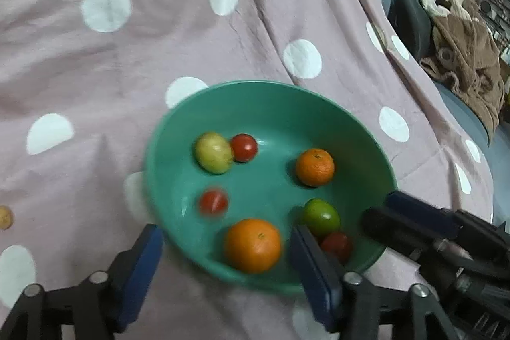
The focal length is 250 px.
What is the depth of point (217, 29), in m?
0.356
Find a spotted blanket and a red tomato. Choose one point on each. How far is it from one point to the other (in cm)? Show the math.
Spotted blanket: at (55, 41), depth ≈ 21.0 cm
Red tomato: at (244, 146), depth ≈ 25.8 cm
Offset across the image ≈ 25.7 cm
Depth offset = 25.8 - 21.0 = 4.8 cm
Distance = √(offset across the image² + depth offset²) = √(25.7² + 4.8²) = 26.1 cm
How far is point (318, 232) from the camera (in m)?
0.205
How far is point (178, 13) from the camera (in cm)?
30.5
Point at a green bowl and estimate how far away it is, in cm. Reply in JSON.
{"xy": [287, 119], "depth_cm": 26.6}
